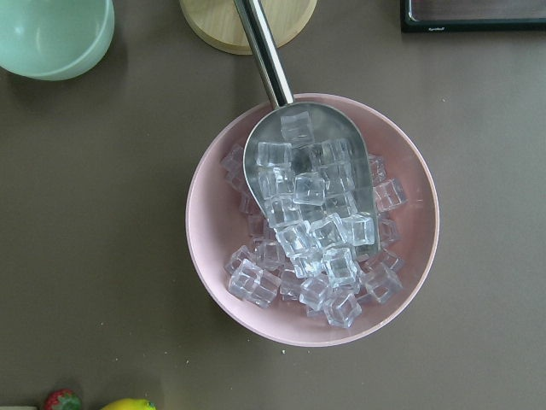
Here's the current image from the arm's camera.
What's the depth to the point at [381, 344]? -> 39 cm.
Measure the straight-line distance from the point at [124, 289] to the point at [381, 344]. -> 27 cm.
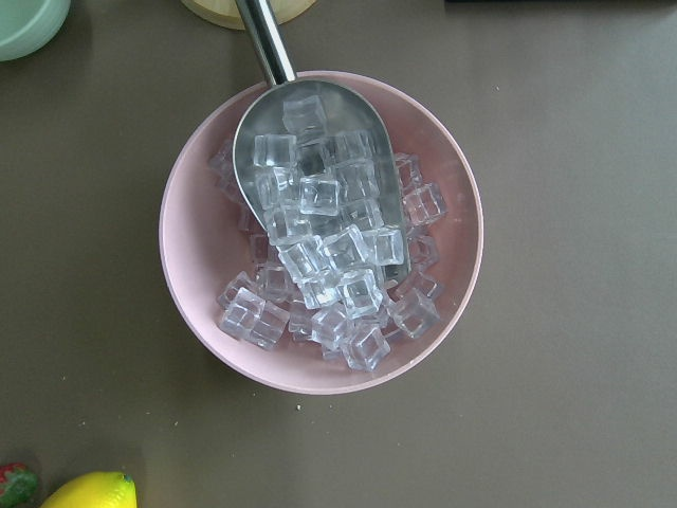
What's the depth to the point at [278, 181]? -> 31 cm.
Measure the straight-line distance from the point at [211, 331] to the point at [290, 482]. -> 16 cm.
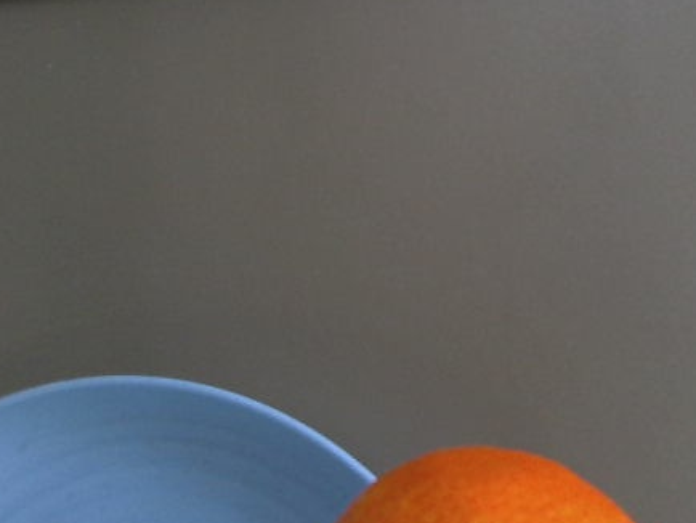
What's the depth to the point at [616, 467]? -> 23 cm.
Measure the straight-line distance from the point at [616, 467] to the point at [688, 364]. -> 4 cm.
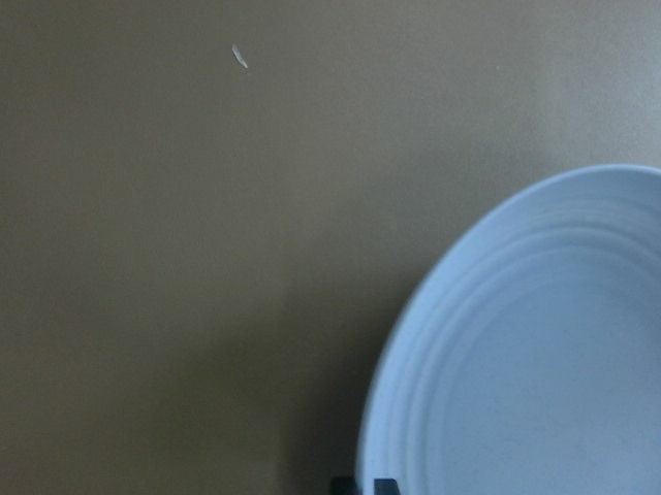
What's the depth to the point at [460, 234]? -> 22 cm.
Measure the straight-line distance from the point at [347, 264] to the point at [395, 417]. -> 6 cm.
